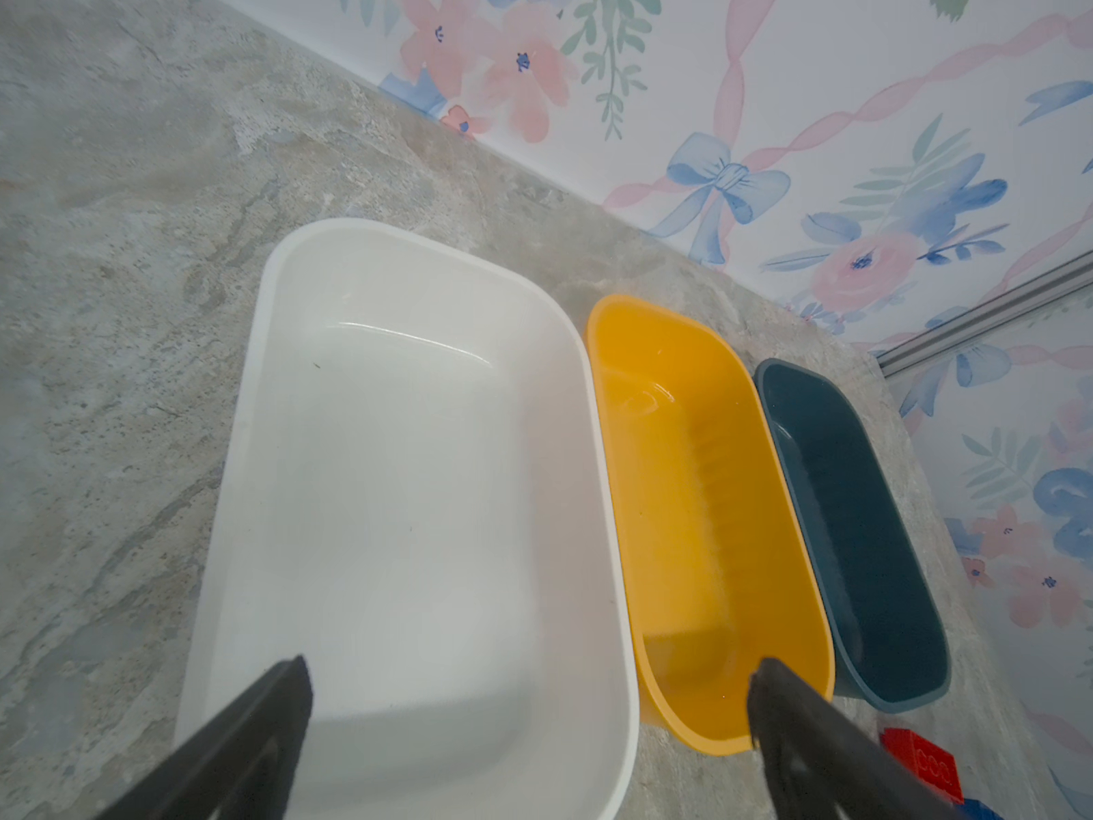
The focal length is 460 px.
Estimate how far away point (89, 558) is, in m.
0.17
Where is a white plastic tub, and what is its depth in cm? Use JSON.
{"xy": [413, 536], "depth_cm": 23.6}
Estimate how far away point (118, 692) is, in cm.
16.4
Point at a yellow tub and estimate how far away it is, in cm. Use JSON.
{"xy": [723, 599], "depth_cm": 33.2}
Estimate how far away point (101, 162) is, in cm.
22.9
